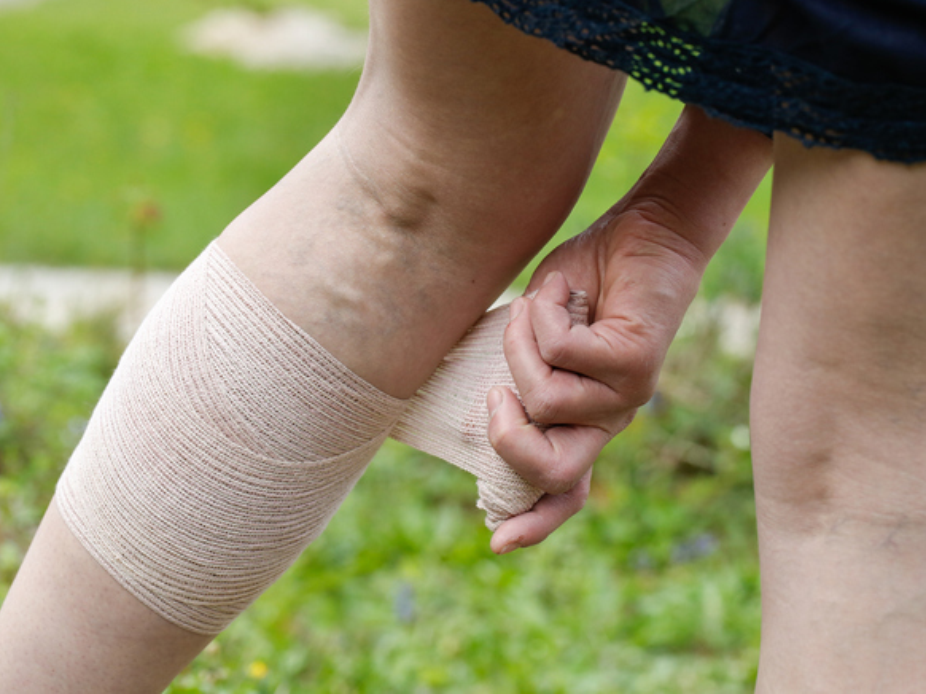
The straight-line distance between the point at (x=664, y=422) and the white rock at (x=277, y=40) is 2.18 m.
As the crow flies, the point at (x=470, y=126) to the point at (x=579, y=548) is 0.83 m.
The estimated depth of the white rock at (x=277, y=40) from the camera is 3.63 m.
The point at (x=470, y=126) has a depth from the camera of 0.79 m.
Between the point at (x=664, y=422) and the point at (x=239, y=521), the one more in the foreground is the point at (x=239, y=521).
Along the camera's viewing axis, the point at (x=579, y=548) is 1.55 m out.
